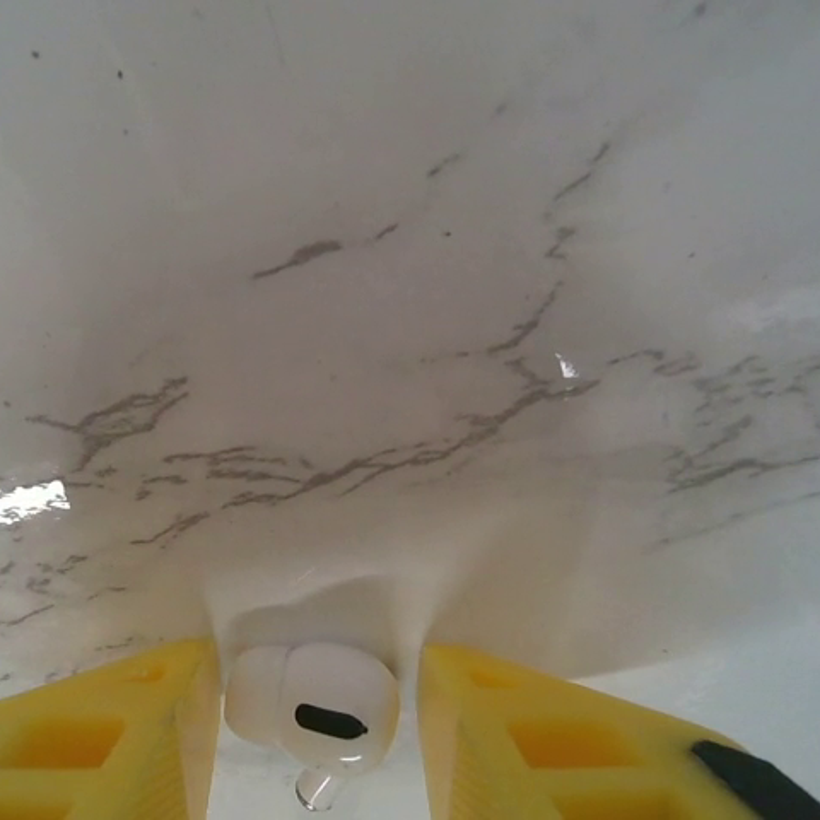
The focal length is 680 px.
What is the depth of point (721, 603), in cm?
8.5
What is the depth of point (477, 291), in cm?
6.5
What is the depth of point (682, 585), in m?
0.083
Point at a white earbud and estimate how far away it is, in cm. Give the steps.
Pixel: (313, 697)
Endpoints: (257, 646), (374, 765)
Apparent size = √((374 − 257)² + (765 − 646)²) = 167 px
True size ≈ 2.1 cm
Distance from the camera = focal length × true size / apparent size = 680 × 2.1 / 167 = 8.6 cm
